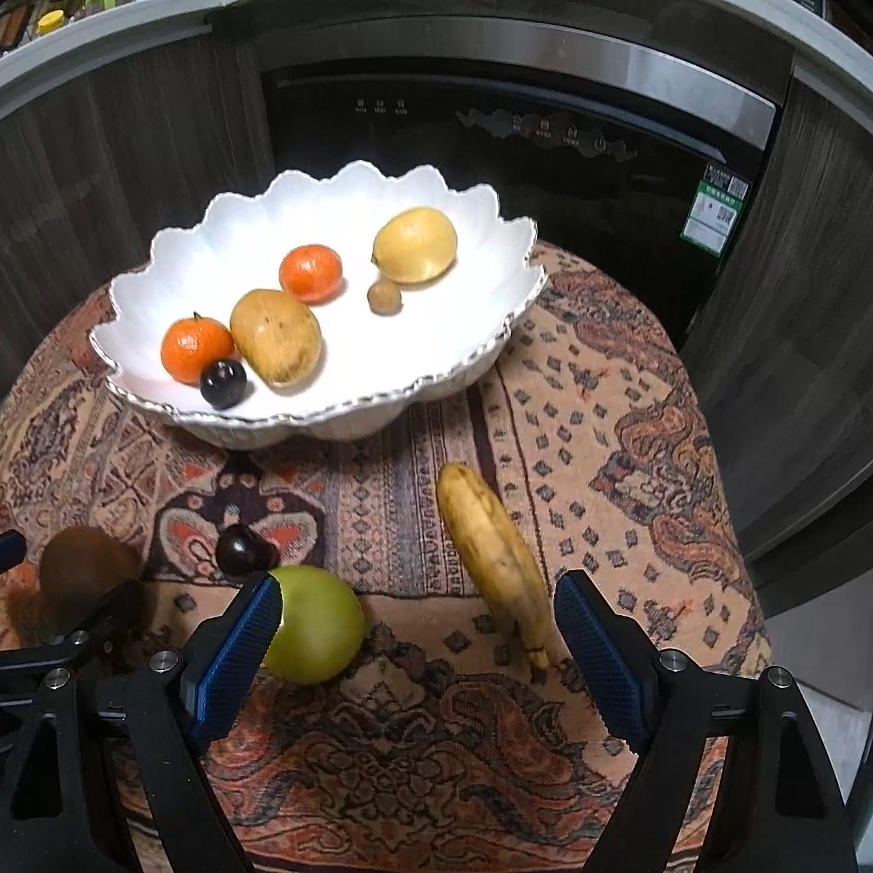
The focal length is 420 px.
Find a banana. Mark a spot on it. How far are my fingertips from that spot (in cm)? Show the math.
Where the fingertips would meet: at (419, 576), depth ~ 12.9 cm
Banana: at (495, 557), depth ~ 15.9 cm
Forward = object depth - fingertip depth = 15.9 - 12.9 = 3.0 cm
Right of the fingertips ~ 3.0 cm
Down from the fingertips ~ 0.1 cm
Total distance = sqrt(forward**2 + right**2 + down**2) = sqrt(3.0**2 + 3.0**2 + 0.1**2) = 4.2 cm
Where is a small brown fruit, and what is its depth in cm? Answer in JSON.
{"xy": [385, 295], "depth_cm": 25.4}
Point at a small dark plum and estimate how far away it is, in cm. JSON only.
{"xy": [223, 383], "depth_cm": 21.0}
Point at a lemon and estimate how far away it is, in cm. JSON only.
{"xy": [415, 244], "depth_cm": 25.0}
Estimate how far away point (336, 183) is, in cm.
29.4
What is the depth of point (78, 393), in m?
0.24
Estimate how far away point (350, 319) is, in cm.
26.6
